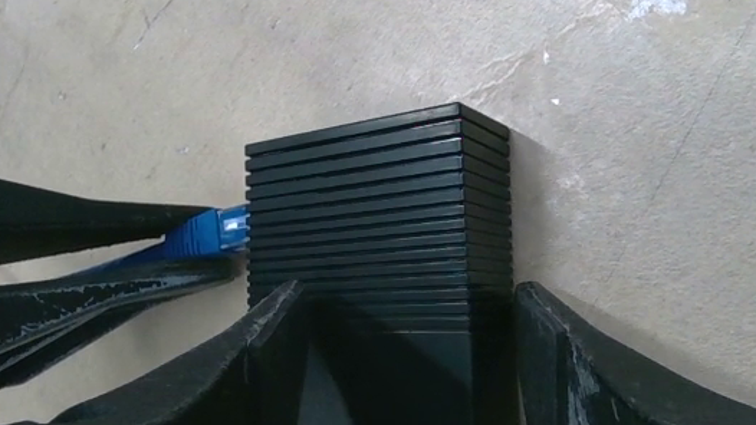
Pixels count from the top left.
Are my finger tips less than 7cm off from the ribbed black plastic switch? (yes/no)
yes
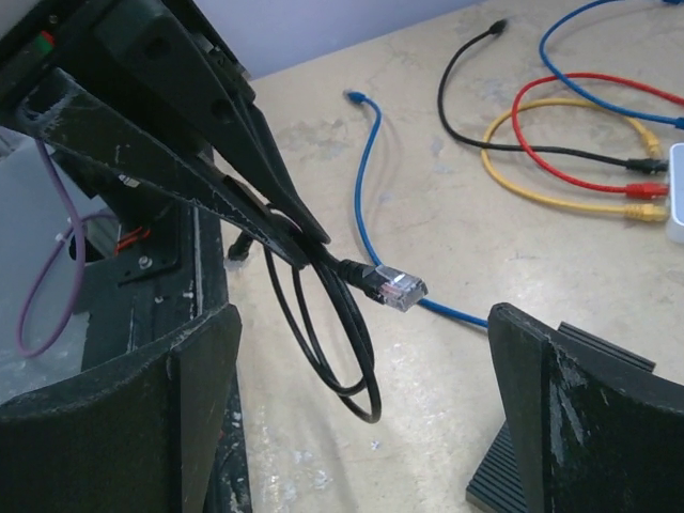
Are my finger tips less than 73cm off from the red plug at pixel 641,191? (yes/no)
yes
